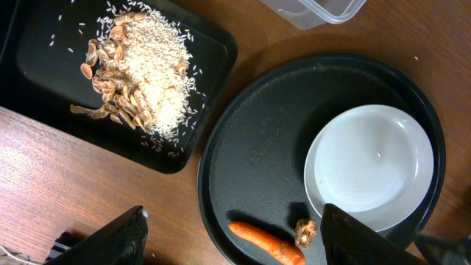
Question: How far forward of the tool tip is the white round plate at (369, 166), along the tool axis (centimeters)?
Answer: about 22.9 centimeters

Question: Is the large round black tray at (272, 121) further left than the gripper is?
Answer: nope

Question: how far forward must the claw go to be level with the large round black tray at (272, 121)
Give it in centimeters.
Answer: about 23.5 centimeters

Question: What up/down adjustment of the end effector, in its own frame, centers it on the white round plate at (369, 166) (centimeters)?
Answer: down by 13.1 centimeters

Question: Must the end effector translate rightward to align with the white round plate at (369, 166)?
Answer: yep

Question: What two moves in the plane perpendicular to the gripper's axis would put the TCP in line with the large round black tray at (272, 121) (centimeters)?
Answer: right by 5.1 centimeters; down by 6.0 centimeters

